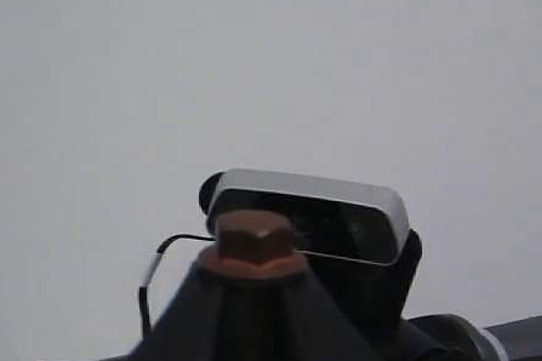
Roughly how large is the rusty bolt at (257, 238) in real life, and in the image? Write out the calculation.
Physical size ≈ 1.5 cm
Edge pixels: (216, 238), (292, 238)
Apparent size = 292 - 216 = 76 px
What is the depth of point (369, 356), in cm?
8.3
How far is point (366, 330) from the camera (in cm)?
25.2
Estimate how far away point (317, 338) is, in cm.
8.6
